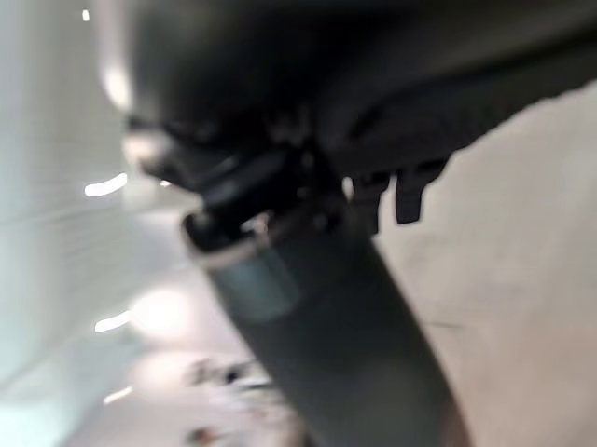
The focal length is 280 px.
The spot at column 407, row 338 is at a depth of 85 millimetres.
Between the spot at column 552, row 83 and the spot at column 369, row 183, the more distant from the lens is the spot at column 369, row 183.
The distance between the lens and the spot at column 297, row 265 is 66 millimetres.
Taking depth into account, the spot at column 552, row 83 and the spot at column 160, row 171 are 85 millimetres apart.
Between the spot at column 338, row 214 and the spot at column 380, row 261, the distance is 22 millimetres.
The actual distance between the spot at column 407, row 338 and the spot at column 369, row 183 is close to 99 millimetres.
